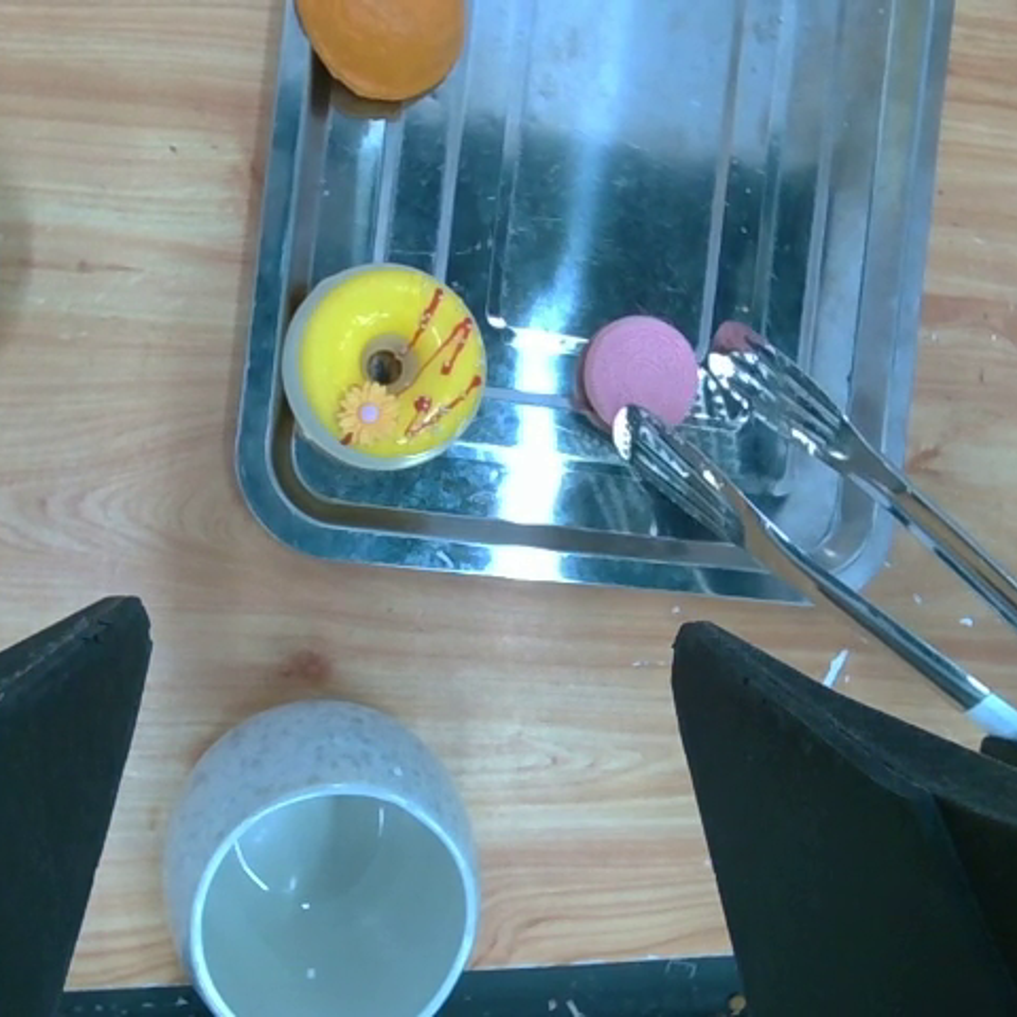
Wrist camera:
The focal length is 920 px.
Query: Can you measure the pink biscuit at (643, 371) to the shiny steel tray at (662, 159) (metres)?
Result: 0.082
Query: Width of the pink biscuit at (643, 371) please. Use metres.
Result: 0.046
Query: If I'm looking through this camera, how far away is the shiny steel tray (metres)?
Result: 0.349
